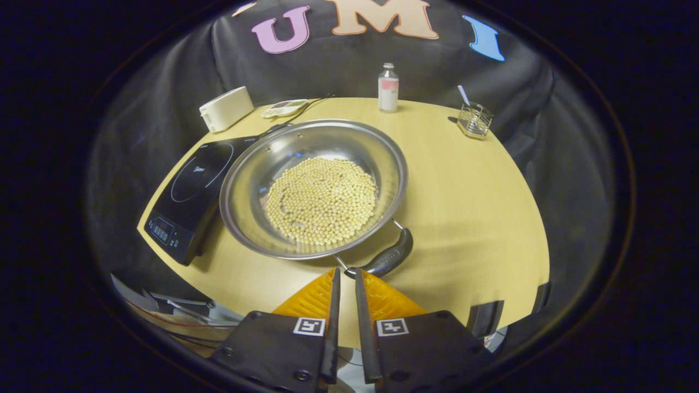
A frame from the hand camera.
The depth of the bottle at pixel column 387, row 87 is 0.405 m.
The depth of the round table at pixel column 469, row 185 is 0.285 m.
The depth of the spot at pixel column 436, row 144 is 0.372 m.
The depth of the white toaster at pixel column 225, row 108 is 0.451 m.
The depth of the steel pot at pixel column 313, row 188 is 0.290 m.
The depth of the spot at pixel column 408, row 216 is 0.257 m.
